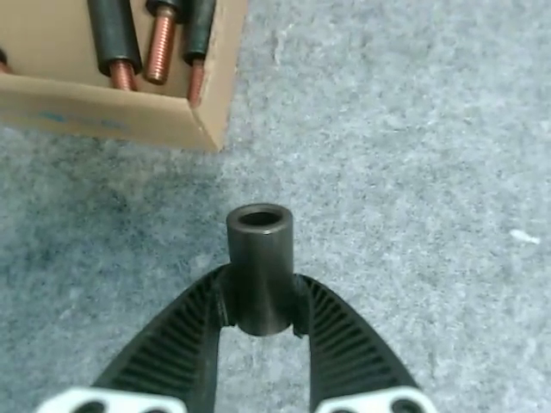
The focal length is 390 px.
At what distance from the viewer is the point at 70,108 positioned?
13.5 cm

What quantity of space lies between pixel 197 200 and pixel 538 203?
5.77 inches

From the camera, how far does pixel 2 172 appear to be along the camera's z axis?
175mm

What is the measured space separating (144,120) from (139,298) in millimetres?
76

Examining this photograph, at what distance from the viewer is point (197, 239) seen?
0.168 m

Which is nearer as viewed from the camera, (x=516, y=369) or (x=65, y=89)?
(x=65, y=89)

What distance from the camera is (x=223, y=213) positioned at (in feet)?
0.555

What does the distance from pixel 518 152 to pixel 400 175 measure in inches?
2.04

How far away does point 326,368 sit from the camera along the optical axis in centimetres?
8.6

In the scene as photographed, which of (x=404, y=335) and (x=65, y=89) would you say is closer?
(x=65, y=89)

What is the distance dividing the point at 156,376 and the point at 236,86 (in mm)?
131

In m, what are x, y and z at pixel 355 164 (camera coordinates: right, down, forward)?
(0.031, -0.019, 0.170)

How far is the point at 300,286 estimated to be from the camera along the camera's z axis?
11.9 cm

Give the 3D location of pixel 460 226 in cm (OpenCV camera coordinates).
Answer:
(7.4, 0.8, 16.6)

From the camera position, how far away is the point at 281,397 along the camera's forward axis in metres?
0.159

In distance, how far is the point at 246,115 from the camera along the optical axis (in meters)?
0.174

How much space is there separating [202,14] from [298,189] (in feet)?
0.273

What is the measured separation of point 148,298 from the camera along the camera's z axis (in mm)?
165

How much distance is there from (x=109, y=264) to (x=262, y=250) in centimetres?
9.5

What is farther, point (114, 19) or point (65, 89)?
point (114, 19)

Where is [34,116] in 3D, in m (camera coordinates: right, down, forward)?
(-0.099, -0.036, 0.153)
